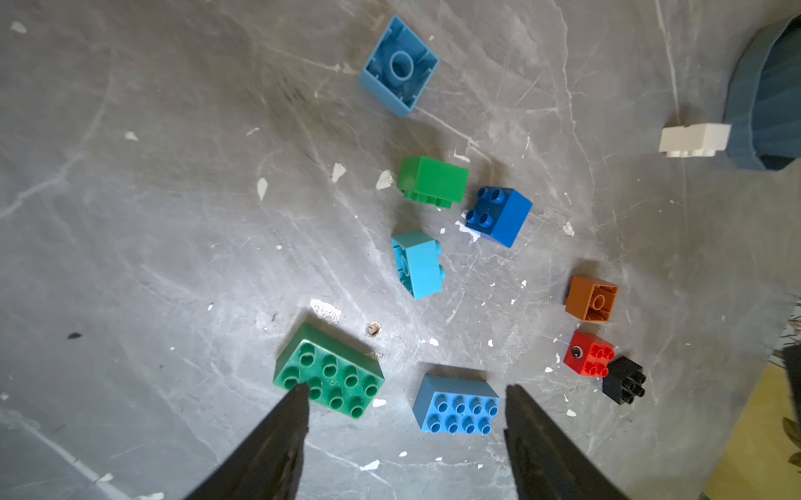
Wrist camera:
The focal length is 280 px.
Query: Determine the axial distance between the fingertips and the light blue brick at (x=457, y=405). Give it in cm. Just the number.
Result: 7.3
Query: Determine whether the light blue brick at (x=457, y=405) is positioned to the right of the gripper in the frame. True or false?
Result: true
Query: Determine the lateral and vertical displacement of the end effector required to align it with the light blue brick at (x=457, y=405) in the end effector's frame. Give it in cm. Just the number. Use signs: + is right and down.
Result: (4.1, 10.8)
